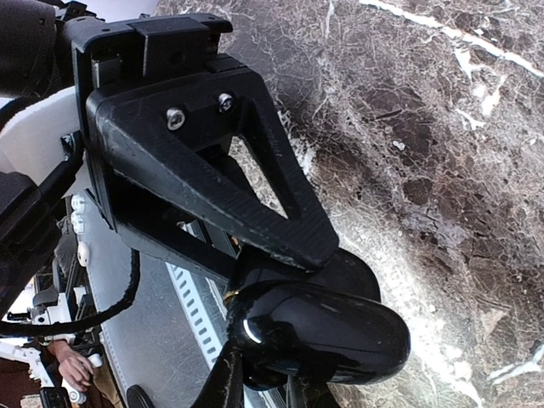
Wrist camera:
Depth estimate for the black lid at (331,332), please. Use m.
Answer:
0.062m
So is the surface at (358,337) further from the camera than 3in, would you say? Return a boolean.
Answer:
False
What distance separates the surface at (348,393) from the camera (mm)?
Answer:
169mm
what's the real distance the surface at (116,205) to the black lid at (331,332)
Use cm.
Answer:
9.2cm
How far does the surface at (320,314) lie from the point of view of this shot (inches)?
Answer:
2.5in
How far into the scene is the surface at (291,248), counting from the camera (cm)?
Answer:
8.0cm
